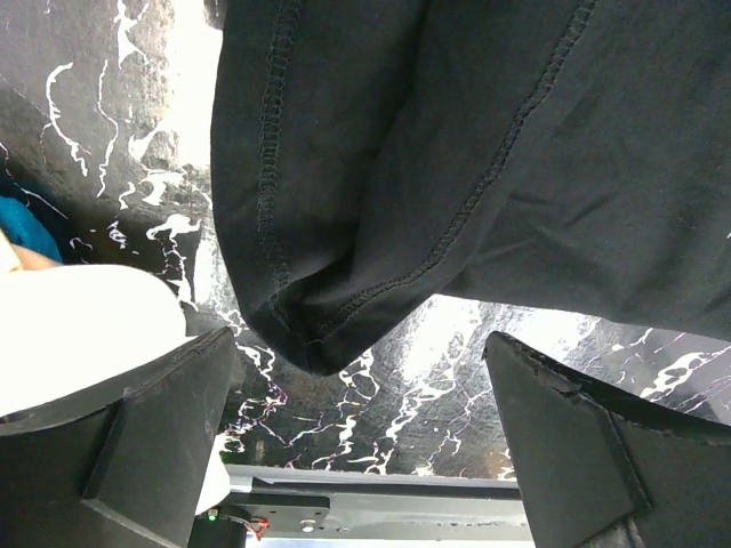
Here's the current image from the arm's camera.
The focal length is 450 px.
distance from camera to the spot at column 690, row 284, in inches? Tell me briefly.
Looking through the camera, the spot at column 690, row 284 is about 7.7 inches away.
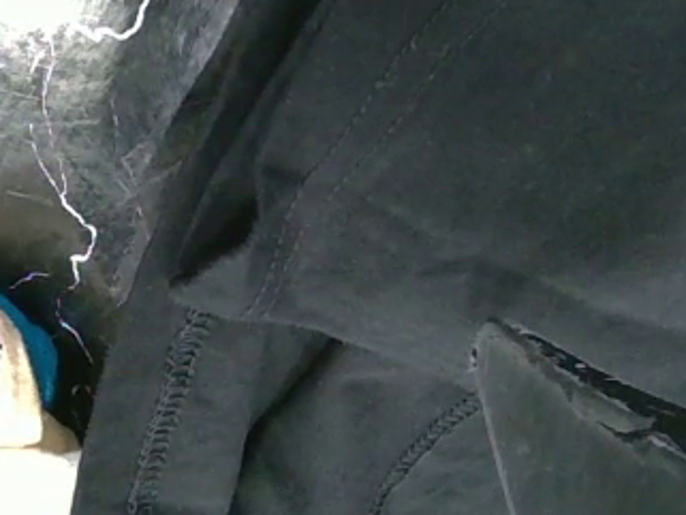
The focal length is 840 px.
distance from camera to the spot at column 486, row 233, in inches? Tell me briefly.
Looking through the camera, the spot at column 486, row 233 is about 6.8 inches away.
